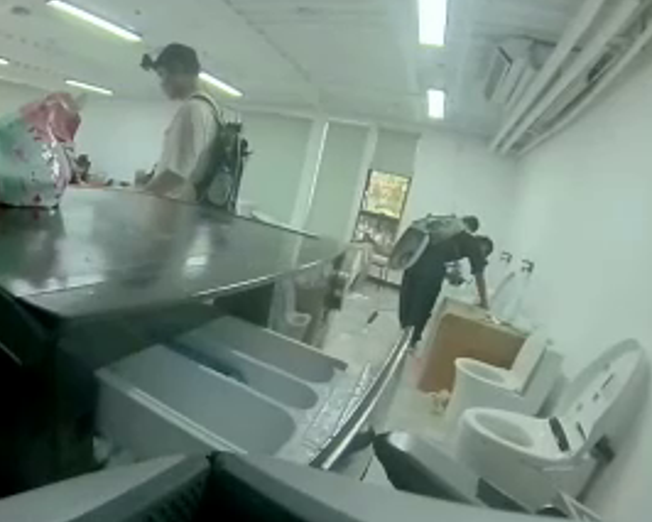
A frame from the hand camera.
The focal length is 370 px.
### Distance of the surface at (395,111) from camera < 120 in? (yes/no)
No.

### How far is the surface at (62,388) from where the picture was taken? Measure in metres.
0.144 m.

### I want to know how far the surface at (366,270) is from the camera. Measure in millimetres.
5545 mm.

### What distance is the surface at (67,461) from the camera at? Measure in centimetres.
15.5 cm.

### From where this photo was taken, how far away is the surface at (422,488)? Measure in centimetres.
18.7 cm.

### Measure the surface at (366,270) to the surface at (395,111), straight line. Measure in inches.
88.9 in.

